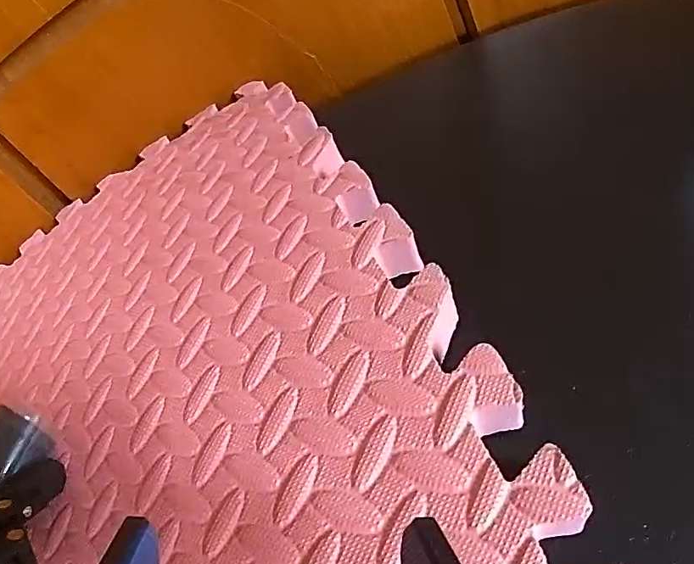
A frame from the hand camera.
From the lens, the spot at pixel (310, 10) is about 38 centimetres away.
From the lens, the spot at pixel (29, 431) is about 20 centimetres away.
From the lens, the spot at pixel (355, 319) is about 22 centimetres away.
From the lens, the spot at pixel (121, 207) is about 36 centimetres away.
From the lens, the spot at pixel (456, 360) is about 19 centimetres away.
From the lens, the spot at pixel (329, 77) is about 42 centimetres away.
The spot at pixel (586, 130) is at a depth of 27 centimetres.
